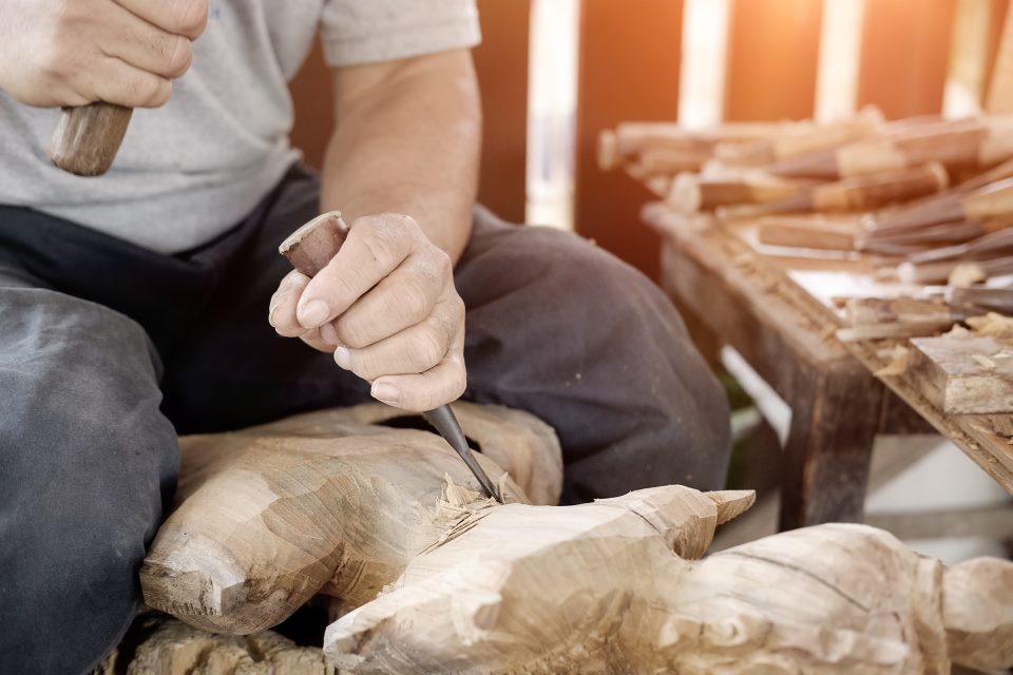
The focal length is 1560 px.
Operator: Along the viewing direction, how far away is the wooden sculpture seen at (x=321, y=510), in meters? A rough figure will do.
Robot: ~1.17 m
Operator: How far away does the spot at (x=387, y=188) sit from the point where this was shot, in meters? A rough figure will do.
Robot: ~1.41 m
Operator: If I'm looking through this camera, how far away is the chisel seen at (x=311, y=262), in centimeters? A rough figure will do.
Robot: ~110 cm
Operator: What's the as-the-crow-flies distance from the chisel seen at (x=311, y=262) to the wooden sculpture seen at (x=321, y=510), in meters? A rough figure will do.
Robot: ~0.20 m
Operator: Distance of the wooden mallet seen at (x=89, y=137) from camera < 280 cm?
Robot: Yes
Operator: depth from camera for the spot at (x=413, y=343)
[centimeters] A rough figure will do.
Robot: ~111 cm
